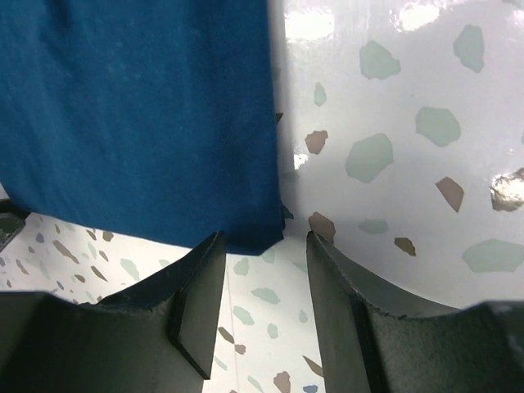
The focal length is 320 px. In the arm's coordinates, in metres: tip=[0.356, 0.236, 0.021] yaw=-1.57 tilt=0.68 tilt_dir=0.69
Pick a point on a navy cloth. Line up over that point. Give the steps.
Navy cloth: pixel (139, 127)
Where the gripper would land: (274, 231)
Offset right in the picture ≈ -0.081 m
Offset up in the picture ≈ 0.046 m
Picture right, in the arm's axes = (cos(yaw), sin(yaw)) = (cos(-1.57), sin(-1.57)) = (0.001, -1.000)
Picture up, in the arm's axes = (-sin(yaw), cos(yaw)) = (1.000, 0.001)
Move = offset right × picture right + offset up × picture up = -0.081 × (0.001, -1.000) + 0.046 × (1.000, 0.001) = (0.046, 0.081) m
Target = tip + move = (0.356, 0.236) + (0.046, 0.081) = (0.402, 0.317) m
Length of the move = √(0.046² + 0.081²) = 0.093 m
Lined up before moving (within 0.02 m)? 0.093 ≥ 0.02, so no
